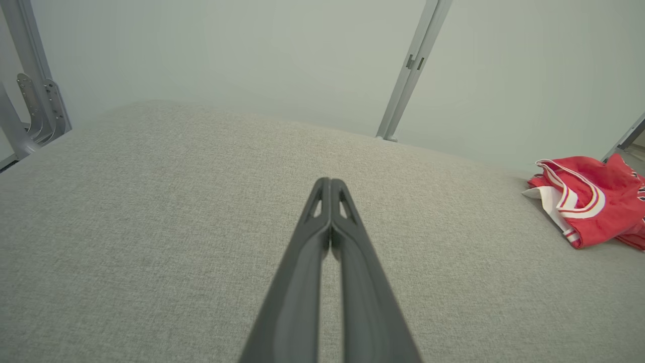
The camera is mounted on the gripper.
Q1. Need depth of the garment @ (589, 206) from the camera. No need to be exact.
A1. Somewhere near 35 centimetres.

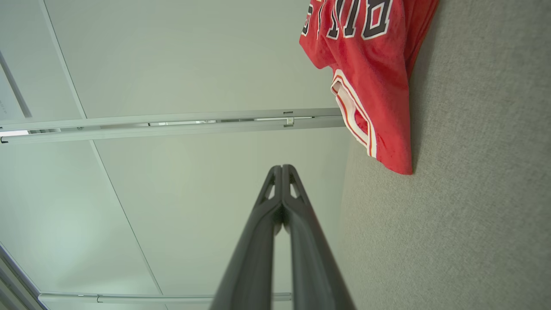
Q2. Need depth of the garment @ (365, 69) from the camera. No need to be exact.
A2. Somewhere near 20 centimetres.

